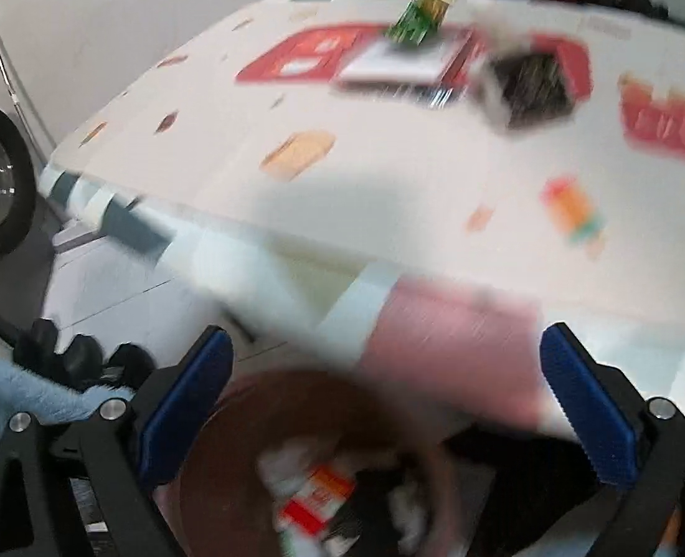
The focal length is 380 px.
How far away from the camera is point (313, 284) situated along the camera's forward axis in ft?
0.64

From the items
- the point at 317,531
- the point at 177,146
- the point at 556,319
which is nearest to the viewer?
the point at 556,319

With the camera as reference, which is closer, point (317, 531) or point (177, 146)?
point (177, 146)

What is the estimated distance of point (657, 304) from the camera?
0.13 metres

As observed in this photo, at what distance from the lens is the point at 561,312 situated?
0.15 metres

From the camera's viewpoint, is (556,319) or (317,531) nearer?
(556,319)

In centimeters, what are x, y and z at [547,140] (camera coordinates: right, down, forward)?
(13.2, -8.7, 21.1)

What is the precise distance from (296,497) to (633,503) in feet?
1.44

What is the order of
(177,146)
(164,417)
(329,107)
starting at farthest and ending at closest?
(177,146) → (329,107) → (164,417)

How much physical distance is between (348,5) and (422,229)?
0.51 metres

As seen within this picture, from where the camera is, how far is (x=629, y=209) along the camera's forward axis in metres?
0.16

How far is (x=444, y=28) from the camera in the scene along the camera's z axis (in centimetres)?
35.4

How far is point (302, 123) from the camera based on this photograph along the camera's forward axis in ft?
0.93

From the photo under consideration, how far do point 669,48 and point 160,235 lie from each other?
0.56m

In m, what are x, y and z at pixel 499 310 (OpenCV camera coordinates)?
(0.068, 0.015, 0.158)

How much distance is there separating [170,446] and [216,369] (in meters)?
0.03

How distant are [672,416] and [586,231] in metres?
0.14

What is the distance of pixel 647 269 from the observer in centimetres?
14.3

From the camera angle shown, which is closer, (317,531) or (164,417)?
(164,417)

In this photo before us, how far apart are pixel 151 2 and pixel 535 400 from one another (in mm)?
1300

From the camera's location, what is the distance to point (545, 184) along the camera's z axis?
0.624ft

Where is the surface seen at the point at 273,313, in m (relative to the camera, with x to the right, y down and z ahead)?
(-0.036, 0.019, 0.197)

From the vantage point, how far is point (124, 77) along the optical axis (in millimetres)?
985
